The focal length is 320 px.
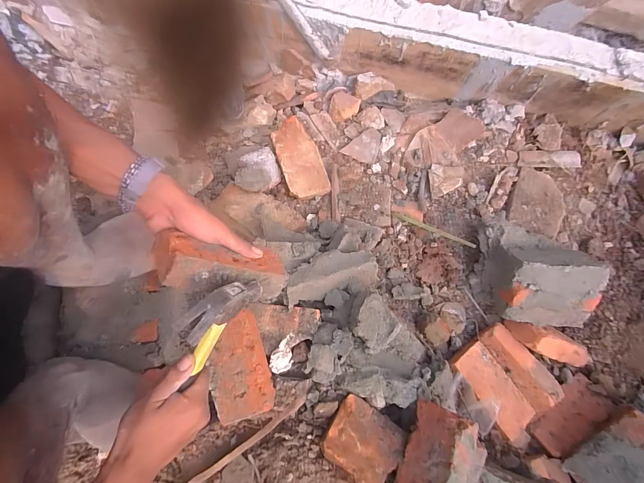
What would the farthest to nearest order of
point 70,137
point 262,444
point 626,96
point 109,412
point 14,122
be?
point 626,96, point 262,444, point 109,412, point 70,137, point 14,122

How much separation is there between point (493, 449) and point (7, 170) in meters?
0.75

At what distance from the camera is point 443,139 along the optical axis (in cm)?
74.0

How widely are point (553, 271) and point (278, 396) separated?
50.9 centimetres

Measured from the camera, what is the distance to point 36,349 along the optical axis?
515 millimetres

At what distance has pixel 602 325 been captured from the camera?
63.6 centimetres

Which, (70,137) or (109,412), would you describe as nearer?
(70,137)

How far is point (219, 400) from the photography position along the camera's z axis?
0.47 metres

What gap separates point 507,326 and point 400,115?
0.53m

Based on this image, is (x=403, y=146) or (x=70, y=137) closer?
(x=70, y=137)

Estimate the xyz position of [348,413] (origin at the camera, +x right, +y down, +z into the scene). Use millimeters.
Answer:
(40, 259, 475)

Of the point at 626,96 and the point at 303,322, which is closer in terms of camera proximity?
the point at 303,322

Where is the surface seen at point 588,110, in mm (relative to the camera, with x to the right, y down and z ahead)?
(612, -301, 727)

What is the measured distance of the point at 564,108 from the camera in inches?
29.11

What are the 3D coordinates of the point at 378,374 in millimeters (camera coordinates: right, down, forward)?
(86, 202, 482)

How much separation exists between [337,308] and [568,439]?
0.51m

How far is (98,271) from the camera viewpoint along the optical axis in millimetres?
458

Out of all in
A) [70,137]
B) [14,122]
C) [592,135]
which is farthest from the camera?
[592,135]

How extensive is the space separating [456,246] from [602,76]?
450 mm

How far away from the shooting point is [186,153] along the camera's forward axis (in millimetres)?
753

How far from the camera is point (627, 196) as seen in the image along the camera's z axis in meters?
0.74

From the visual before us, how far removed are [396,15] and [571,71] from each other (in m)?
0.38

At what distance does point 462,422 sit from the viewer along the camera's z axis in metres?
0.43
